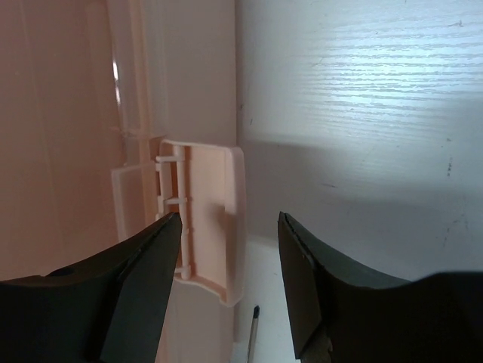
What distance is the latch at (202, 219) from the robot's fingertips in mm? 22 millimeters
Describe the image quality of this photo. The image is dim and slightly soft, with low contrast.
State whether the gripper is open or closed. Open
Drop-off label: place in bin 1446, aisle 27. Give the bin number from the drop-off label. Bin 1446
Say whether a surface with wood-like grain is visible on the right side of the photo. Yes, a pale surface with wood-like grain is visible on the right.
